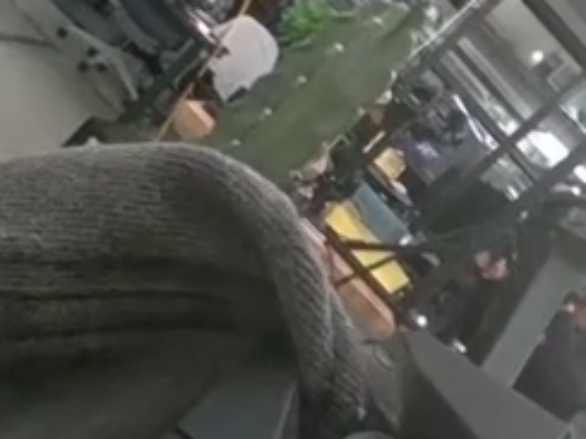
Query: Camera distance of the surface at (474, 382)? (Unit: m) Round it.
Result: 0.09
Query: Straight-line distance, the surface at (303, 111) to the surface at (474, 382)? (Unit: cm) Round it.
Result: 44
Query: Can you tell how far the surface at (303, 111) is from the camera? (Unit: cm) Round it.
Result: 52
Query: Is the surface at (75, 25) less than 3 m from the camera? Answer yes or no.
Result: No
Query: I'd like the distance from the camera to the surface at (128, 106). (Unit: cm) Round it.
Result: 459
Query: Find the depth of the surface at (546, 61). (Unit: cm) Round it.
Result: 464
